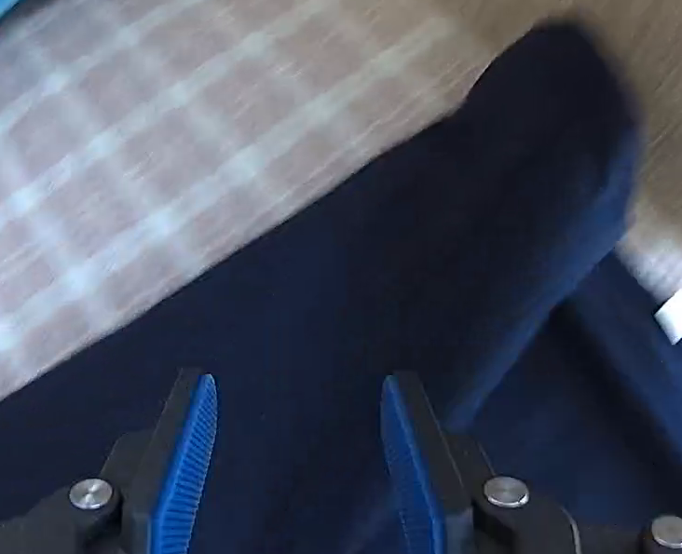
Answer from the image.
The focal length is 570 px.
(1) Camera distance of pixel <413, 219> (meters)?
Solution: Depth: 0.204 meters.
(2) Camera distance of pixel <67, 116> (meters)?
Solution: Depth: 0.227 meters.
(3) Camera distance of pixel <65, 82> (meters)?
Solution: Depth: 0.232 meters.
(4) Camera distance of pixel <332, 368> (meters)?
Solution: Depth: 0.189 meters.
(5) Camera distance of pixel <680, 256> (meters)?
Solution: Depth: 0.223 meters.
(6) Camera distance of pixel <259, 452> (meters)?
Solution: Depth: 0.181 meters.
